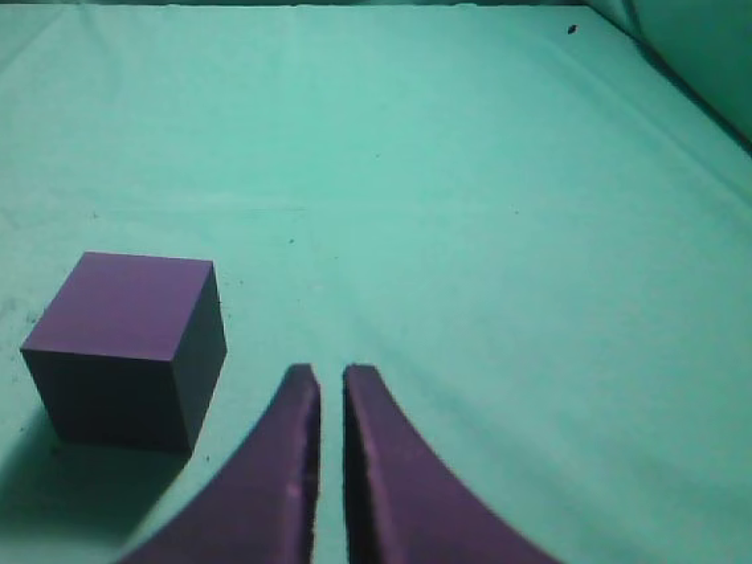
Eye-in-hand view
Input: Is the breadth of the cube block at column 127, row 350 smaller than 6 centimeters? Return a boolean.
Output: false
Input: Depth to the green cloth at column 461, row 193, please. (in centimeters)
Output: The depth is 38.8 centimeters.
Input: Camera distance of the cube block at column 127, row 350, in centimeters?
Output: Around 22.3 centimeters.
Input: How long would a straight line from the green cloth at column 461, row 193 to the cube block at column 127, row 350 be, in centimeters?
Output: About 22.9 centimeters, straight-line.
